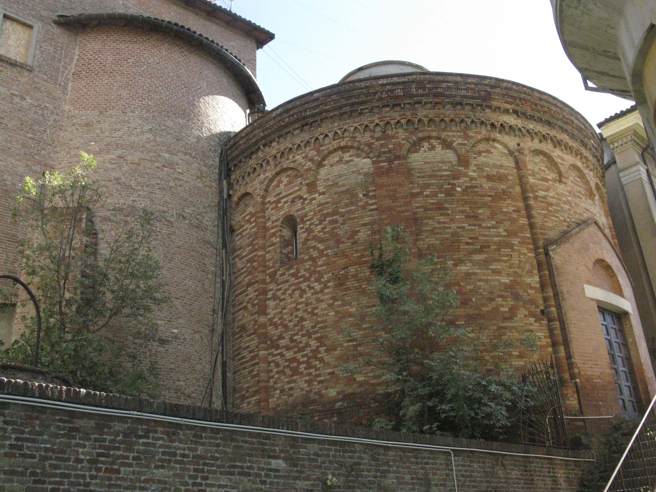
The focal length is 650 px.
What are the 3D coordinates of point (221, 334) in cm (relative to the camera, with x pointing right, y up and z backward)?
(-252, -211, -1547)

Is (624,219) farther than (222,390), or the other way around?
(624,219)

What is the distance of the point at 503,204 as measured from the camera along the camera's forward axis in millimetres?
14266

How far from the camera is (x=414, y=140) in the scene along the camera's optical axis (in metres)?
14.7

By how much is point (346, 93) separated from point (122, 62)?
6.17m

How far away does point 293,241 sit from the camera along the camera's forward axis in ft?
50.4

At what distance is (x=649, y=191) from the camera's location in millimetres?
19281

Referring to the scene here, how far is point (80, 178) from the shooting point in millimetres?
13297

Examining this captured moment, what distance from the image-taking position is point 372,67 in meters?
17.9

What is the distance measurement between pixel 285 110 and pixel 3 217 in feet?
22.3

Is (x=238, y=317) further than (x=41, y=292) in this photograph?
Yes

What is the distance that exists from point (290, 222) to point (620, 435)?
324 inches

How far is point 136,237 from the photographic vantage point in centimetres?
1426

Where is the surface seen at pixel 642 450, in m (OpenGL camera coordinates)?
(4.58, -2.98, -9.48)

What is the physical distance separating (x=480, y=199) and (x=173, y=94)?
8.45 m

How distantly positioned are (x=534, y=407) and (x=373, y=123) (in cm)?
709

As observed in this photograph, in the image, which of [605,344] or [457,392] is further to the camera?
[605,344]

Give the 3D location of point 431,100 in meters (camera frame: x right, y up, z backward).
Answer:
(2.36, 3.33, -14.91)

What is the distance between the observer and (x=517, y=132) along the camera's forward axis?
1515 centimetres

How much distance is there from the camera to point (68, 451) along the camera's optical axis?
5.73m

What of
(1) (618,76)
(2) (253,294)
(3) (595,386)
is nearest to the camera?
(1) (618,76)

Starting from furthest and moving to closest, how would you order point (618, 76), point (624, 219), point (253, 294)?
point (624, 219), point (253, 294), point (618, 76)

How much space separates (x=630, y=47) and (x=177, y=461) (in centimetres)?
786
